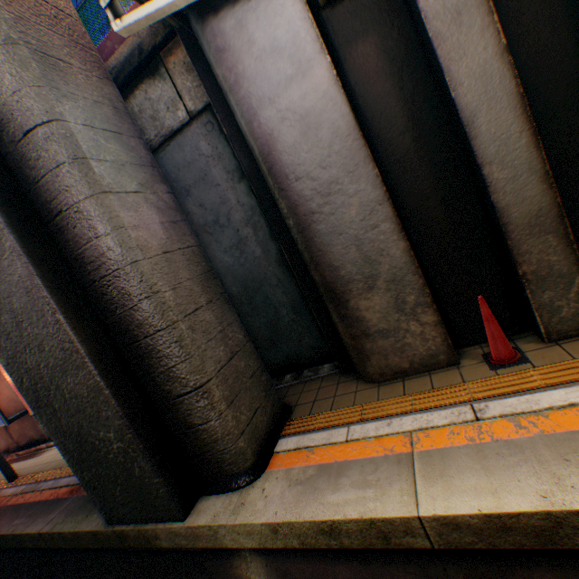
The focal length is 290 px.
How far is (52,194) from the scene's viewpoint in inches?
121

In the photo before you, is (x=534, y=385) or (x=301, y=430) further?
(x=301, y=430)

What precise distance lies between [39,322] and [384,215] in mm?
4092

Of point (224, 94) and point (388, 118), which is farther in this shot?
point (224, 94)

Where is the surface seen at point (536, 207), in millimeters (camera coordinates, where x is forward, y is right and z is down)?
(3002, 2556, -849)

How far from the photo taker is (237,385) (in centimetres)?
380

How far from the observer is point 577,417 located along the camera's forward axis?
239 cm

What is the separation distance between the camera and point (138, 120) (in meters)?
5.05

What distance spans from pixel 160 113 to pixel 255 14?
239 cm

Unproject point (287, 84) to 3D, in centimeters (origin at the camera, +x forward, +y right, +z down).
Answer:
(341, -3, -241)

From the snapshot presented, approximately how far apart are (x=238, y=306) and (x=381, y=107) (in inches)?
152

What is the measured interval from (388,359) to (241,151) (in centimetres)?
369

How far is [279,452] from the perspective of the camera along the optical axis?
12.3ft

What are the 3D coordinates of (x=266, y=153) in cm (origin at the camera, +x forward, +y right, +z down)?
(373, -30, -175)

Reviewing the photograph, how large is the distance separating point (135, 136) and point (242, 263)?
242 cm

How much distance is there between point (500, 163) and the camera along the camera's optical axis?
2988 millimetres

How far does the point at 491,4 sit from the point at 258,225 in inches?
144

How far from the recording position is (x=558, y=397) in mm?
2625

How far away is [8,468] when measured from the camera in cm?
764

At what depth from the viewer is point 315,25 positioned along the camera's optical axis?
315 centimetres

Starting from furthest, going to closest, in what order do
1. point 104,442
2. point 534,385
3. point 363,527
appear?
1. point 104,442
2. point 534,385
3. point 363,527

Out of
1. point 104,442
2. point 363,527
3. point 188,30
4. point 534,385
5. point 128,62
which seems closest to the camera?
point 363,527

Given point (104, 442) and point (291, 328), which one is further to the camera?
point (291, 328)
